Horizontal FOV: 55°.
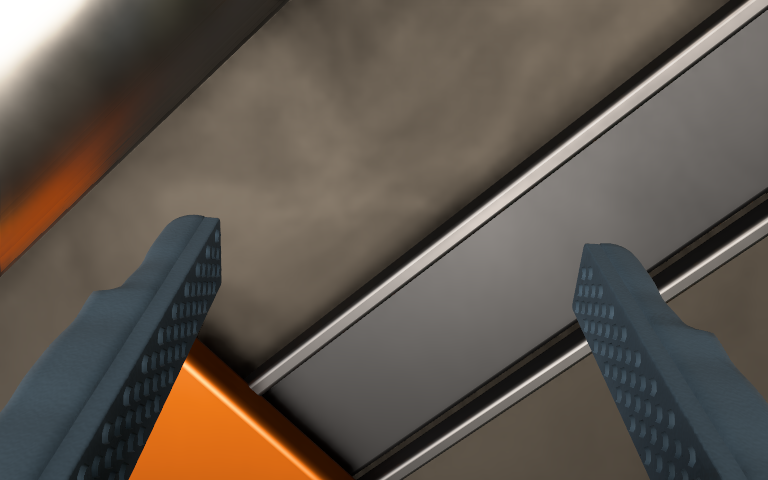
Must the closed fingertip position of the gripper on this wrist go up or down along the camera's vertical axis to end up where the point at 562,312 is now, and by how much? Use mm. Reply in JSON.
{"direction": "down", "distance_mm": 21}

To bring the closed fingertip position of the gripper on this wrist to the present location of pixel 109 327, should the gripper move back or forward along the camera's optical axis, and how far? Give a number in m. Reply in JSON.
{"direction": "back", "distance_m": 0.051}

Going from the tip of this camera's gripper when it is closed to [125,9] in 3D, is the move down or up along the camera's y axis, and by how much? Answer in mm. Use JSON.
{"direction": "up", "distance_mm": 55}

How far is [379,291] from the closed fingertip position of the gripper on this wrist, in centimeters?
8.2

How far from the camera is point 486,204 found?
0.236m

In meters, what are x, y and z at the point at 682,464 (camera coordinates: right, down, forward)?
(0.044, 0.033, 0.107)

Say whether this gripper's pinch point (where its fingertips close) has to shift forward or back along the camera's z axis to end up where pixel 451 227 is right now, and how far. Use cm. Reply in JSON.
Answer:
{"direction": "forward", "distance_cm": 7.2}

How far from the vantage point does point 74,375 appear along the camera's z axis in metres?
0.105

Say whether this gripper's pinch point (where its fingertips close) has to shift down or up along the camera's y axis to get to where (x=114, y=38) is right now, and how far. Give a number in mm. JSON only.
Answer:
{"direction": "up", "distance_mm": 49}

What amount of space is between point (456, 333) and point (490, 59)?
9.7cm

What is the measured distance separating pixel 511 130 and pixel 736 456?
0.523 ft

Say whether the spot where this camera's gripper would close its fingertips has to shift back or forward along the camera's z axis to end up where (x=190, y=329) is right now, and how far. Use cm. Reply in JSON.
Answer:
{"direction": "back", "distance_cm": 2.8}

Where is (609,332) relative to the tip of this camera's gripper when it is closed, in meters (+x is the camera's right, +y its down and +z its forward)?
(0.040, 0.012, -0.027)

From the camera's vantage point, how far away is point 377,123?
24.4cm

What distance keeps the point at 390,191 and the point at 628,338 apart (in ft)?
0.433

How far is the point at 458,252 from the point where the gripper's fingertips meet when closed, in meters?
0.088

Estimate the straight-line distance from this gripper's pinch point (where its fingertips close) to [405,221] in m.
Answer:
0.091

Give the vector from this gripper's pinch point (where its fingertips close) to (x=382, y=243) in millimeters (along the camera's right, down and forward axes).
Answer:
(-4, -4, 93)

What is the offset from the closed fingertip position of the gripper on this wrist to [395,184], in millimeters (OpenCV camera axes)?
(0, -24, 84)

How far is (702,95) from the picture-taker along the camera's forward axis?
23.1cm
